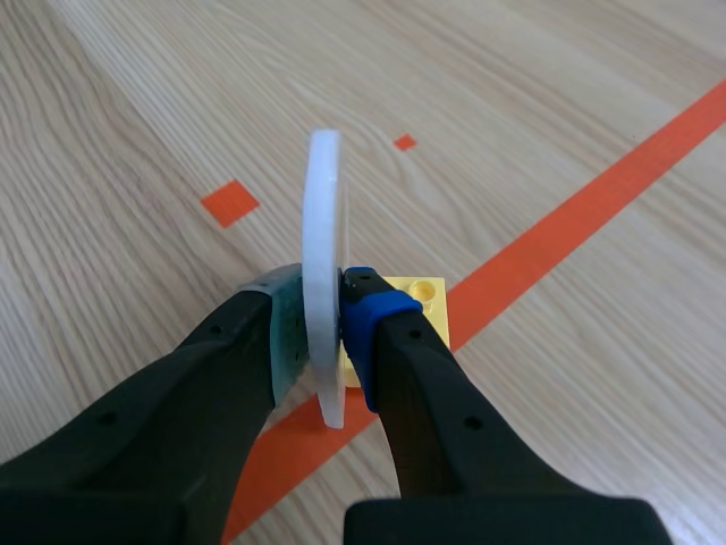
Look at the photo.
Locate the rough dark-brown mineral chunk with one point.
I don't see any rough dark-brown mineral chunk in this image.
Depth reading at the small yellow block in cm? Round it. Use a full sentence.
The small yellow block is at a depth of 15 cm.
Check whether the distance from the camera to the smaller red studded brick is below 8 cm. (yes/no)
I don't see any smaller red studded brick in this image.
